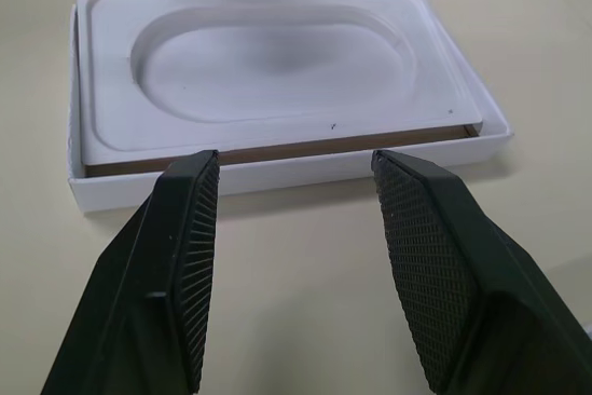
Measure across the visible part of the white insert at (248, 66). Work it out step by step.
True size ≈ 16.6 cm
Endpoints: (80, 73), (453, 59)
Apparent size = √((453 - 80)² + (73 - 59)²) = 373 px
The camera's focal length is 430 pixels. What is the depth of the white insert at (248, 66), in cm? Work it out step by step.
Distance = focal length × true size / apparent size = 430 × 16.6 / 373 = 19.1 cm
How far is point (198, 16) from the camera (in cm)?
19.6
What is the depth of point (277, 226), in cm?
14.7
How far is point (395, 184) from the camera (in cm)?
8.7
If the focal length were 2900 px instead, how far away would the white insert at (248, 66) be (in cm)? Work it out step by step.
Distance = focal length × true size / apparent size = 2900 × 16.6 / 373 = 129.1 cm
